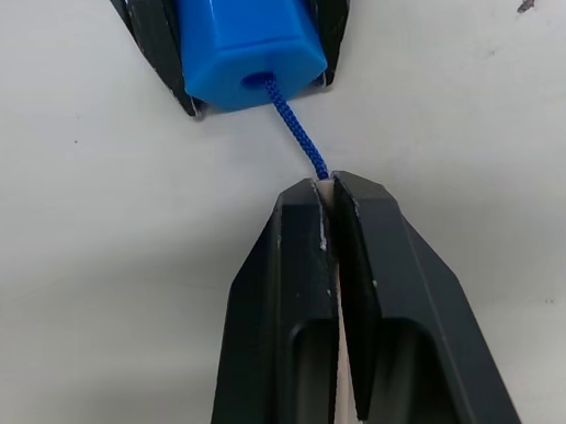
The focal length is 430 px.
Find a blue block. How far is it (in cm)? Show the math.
Pixel: (246, 26)
Edge pixels: (179, 28), (304, 6)
Size in pixels = √((304 - 179)² + (28 - 6)²) = 127 px
Physical size ≈ 2.7 cm
Distance = focal length · physical size / size in pixels = 430 · 2.7 / 127 = 9.1 cm
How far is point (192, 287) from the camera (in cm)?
9.6
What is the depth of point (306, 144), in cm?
10.0
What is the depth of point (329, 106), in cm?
10.7
